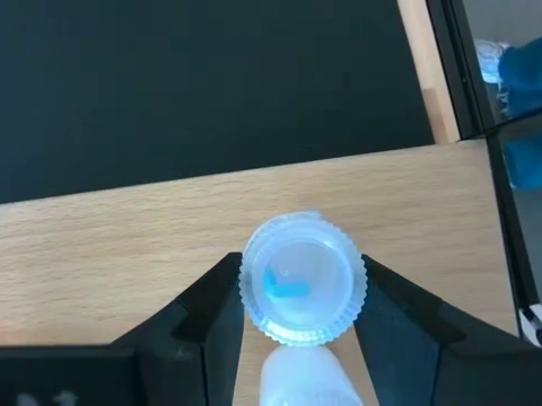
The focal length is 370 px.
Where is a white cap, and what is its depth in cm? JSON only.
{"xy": [302, 283], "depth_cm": 9.0}
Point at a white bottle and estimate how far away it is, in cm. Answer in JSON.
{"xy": [295, 367], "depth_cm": 13.4}
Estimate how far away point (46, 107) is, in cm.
19.9
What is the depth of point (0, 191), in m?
0.196
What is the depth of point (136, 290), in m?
0.149
